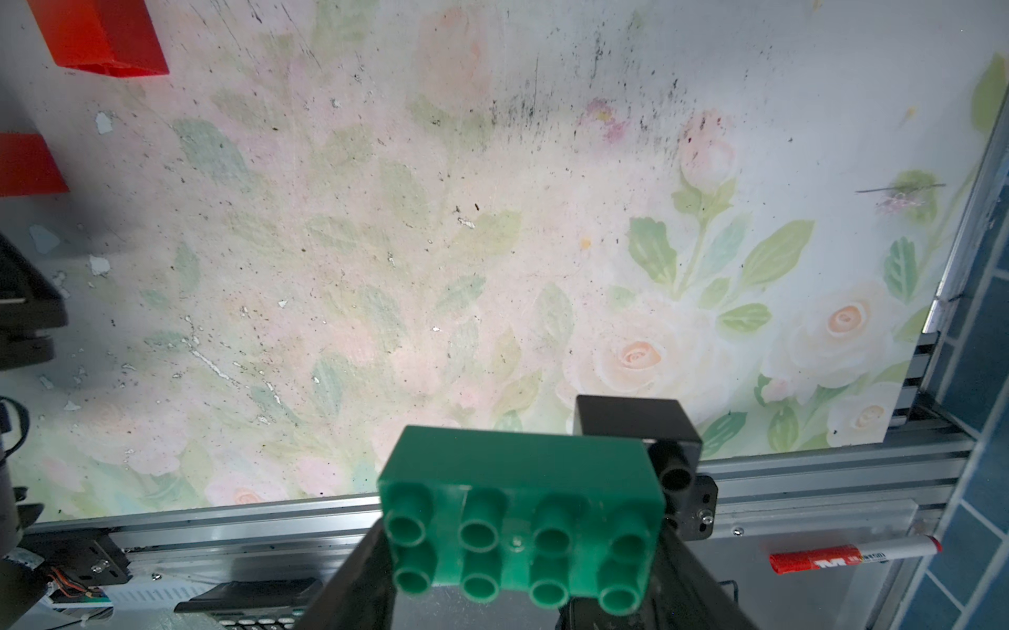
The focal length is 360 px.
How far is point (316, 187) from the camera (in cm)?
23.4
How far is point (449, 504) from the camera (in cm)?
7.8
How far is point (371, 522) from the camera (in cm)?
35.0
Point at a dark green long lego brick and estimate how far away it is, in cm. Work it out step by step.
Pixel: (527, 513)
Edge pixels: (382, 504), (658, 529)
Span in pixels = √((658 − 382)² + (529 − 504)²) = 277 px
Real span ≈ 6.1 cm
Distance from the camera = focal length × real span / span in pixels = 360 × 6.1 / 277 = 7.9 cm
